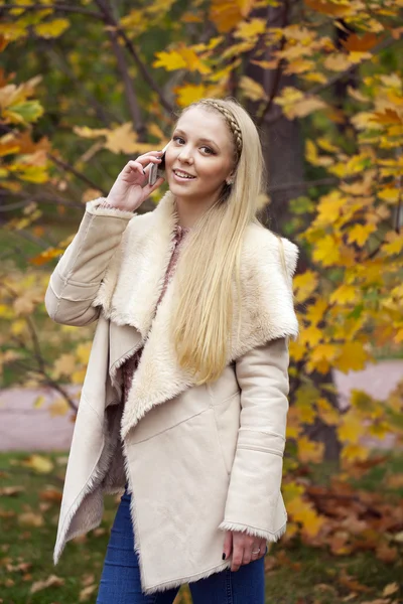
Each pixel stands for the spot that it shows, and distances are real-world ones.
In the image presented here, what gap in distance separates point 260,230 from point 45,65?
6530 mm

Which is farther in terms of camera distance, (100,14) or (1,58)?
(1,58)

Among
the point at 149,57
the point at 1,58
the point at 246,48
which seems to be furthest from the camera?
the point at 1,58

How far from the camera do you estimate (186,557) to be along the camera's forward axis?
6.64 feet

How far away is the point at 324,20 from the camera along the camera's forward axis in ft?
13.0

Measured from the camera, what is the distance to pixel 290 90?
398cm

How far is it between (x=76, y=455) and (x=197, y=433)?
355 millimetres

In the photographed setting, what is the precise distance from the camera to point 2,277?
452 cm

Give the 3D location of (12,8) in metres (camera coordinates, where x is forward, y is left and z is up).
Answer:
(4.20, 0.98, 1.53)

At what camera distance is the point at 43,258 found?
11.4ft

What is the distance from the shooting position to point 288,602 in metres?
3.58

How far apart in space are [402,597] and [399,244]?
159 cm

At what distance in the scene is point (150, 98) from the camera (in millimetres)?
6277

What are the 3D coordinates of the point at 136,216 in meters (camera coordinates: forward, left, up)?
(2.42, 0.20, 0.26)

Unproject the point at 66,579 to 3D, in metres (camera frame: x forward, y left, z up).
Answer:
(3.83, 0.64, -1.32)

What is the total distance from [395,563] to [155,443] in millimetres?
2395

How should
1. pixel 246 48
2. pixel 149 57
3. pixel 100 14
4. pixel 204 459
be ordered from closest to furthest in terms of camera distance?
pixel 204 459, pixel 246 48, pixel 100 14, pixel 149 57

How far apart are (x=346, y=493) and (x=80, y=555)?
5.37 ft

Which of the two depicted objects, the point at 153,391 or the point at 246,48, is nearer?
the point at 153,391

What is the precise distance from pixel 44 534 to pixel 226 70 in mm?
2699

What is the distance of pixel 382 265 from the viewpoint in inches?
130

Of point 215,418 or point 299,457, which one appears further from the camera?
point 299,457

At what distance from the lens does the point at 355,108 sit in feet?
21.1
